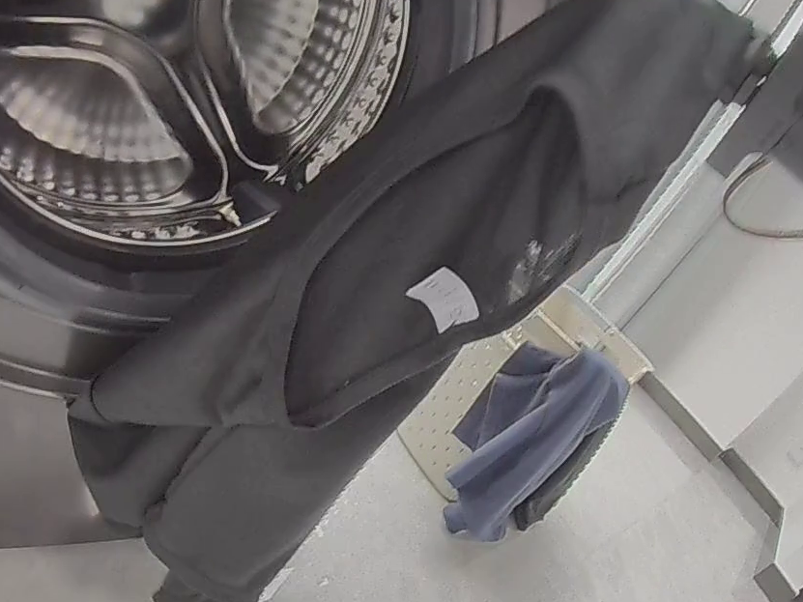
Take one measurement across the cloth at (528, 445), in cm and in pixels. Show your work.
Physical span ≈ 15.8 cm
Opposite edges: (479, 398), (556, 471)
Apparent span = √((556 - 479)² + (471 - 398)²) = 106 px
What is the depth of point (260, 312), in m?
0.246
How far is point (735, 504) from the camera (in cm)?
176.6
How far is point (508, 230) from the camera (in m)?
0.195
